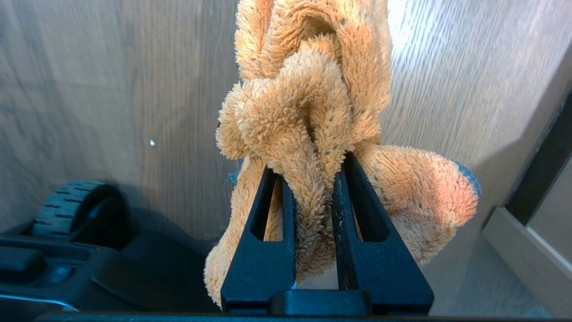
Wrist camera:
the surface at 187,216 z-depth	0.529 m
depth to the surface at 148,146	0.474 m
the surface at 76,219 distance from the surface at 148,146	0.146 m
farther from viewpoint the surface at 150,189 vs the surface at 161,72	the surface at 150,189
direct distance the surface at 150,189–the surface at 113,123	0.128 m
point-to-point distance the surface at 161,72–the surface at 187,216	0.258 m
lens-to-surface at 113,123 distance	0.460 m
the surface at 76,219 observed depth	0.403 m
